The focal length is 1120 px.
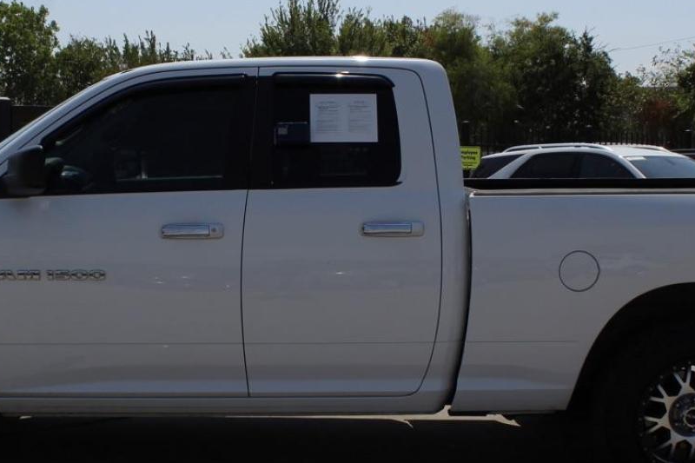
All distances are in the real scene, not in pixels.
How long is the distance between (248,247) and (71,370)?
103cm

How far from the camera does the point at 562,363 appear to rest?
5.30 meters

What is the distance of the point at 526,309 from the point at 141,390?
6.02 feet

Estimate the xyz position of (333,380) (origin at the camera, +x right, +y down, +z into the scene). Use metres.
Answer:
(-0.07, 0.71, 5.27)

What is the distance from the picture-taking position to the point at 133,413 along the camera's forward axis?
5305mm

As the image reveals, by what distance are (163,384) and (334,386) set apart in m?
0.80

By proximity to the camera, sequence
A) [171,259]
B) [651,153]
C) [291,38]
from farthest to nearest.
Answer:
[291,38] > [651,153] > [171,259]

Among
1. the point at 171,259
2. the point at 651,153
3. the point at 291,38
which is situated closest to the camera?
the point at 171,259

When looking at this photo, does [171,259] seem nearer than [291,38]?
Yes

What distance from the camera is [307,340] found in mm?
5179

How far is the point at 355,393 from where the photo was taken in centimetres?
528

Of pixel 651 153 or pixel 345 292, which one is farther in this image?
pixel 651 153

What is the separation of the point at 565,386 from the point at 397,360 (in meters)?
0.82

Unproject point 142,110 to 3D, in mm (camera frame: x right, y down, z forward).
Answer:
(-976, -572, 5331)

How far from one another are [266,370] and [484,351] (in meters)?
1.02

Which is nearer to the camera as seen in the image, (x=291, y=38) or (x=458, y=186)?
(x=458, y=186)

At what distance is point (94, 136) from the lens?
5.29 m

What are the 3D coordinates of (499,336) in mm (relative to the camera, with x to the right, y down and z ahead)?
(709, 491, 5239)

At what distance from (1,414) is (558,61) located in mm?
41479

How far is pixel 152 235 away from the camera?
5.11 metres

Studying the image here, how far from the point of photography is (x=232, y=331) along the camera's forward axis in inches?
203

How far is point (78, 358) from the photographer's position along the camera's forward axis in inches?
204

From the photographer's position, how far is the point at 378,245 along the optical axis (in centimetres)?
514
